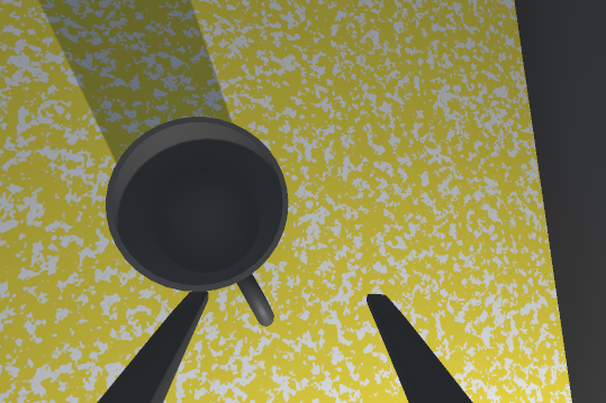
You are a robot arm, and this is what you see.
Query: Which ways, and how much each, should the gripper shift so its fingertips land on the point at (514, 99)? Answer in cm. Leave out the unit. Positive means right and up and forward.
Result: [23.7, 9.1, 24.8]
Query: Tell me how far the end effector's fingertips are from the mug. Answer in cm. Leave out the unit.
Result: 15.1
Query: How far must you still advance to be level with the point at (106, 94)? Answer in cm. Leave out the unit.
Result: 15.7
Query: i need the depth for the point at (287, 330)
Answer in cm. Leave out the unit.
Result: 25.6
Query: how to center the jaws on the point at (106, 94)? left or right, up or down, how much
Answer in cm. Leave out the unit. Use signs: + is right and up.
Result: [-14.7, 8.8]
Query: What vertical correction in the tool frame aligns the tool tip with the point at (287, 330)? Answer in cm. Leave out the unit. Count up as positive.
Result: -9.6
